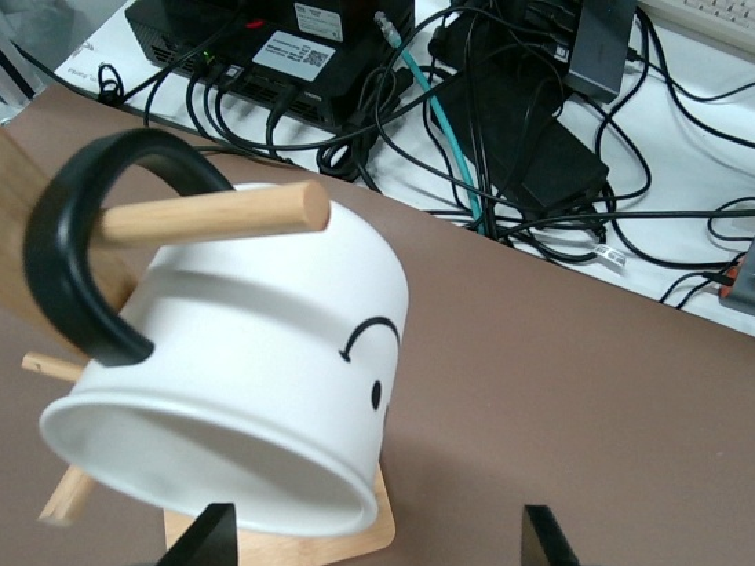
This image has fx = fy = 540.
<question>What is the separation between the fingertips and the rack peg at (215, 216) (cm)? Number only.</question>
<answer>10.8</answer>
